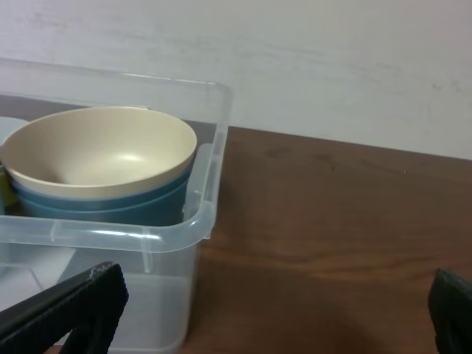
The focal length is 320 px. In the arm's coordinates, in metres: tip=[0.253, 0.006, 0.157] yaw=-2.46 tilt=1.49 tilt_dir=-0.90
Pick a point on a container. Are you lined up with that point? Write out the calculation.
Container: pixel (14, 88)
Spot straight below the gripper: below the image
Offset right in the image ~ -0.297 m
Offset up in the image ~ 0.296 m
Image right, in the arm's axes = (cos(yaw), sin(yaw)) = (cos(-2.46), sin(-2.46)) = (-0.777, -0.630)
Image up, in the arm's axes = (-sin(yaw), cos(yaw)) = (0.630, -0.777)
Move = offset right * image right + offset up * image up = -0.297 * (-0.777, -0.630) + 0.296 * (0.630, -0.777) = (0.417, -0.043) m
Target = tip + move = (0.253, 0.006) + (0.417, -0.043) = (0.670, -0.037) m
Length of the move = sqrt(0.417**2 + (-0.043)**2) = 0.419 m
Lined up (within 0.02 m)? 0.419 >= 0.02, so no
